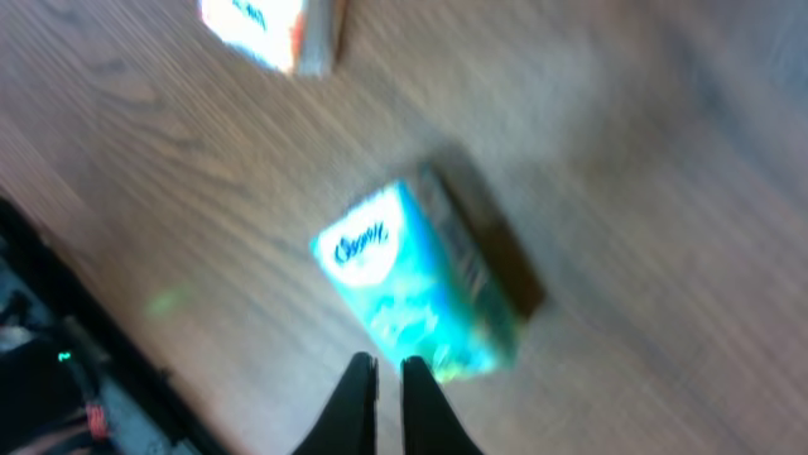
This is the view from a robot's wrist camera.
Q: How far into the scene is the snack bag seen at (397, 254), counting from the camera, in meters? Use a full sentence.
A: The estimated depth of the snack bag seen at (397, 254) from the camera is 0.137 m.
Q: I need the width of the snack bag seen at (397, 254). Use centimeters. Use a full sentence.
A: To fit around the snack bag seen at (397, 254), the fingers should spread 4.9 cm.
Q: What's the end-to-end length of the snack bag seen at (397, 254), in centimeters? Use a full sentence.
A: The physical length of the snack bag seen at (397, 254) comes to roughly 7.1 cm.
